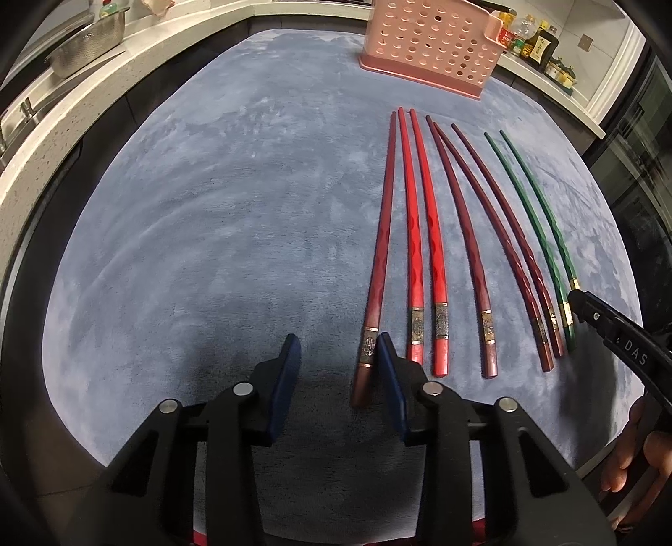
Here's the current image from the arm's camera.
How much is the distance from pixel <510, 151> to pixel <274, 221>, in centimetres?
27.3

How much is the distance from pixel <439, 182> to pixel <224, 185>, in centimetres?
15.5

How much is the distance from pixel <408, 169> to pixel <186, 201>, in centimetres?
15.8

